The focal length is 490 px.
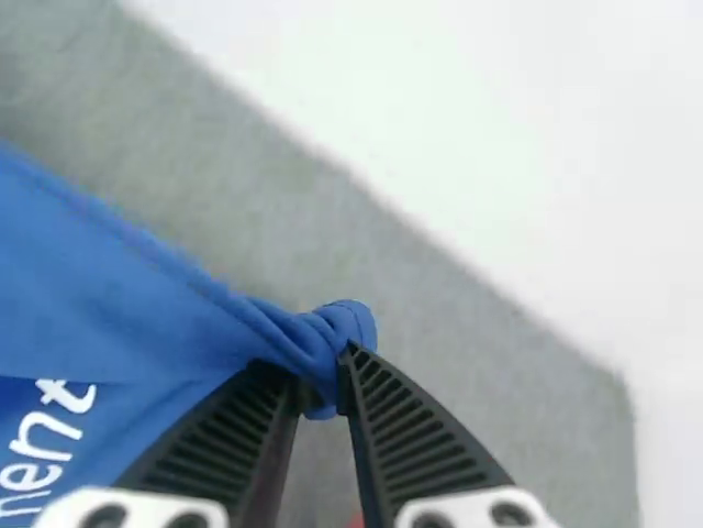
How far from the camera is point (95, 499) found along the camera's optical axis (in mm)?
70

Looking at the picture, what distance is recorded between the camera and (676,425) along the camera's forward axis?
0.47 metres

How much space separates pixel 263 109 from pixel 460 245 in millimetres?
194

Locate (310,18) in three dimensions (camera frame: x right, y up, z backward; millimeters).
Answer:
(-31, 149, -301)

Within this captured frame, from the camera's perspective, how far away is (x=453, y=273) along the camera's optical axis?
0.43 m

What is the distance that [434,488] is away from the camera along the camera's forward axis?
0.266ft

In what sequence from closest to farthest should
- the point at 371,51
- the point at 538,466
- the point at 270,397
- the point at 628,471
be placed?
1. the point at 270,397
2. the point at 371,51
3. the point at 538,466
4. the point at 628,471

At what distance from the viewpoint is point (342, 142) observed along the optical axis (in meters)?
0.37

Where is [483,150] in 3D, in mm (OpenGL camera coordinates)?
(84, 79, -342)

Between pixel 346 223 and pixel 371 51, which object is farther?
pixel 346 223

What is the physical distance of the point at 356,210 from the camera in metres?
0.39

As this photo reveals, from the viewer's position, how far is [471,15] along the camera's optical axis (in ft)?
0.91

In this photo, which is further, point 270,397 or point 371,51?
point 371,51

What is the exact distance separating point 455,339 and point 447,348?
13 mm

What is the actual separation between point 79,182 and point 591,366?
18.68 inches

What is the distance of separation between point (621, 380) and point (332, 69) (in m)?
0.42

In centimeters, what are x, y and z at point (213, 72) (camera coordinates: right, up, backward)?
(-10.3, 13.3, -34.5)

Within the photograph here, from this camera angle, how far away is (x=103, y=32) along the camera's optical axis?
1.015 ft

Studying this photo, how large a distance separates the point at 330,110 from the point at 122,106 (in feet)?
0.43

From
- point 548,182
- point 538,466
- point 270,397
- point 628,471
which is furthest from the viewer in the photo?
point 628,471

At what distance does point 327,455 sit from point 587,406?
0.30 meters

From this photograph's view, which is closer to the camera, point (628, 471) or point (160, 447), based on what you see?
point (160, 447)

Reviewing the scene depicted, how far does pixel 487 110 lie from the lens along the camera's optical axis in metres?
0.32
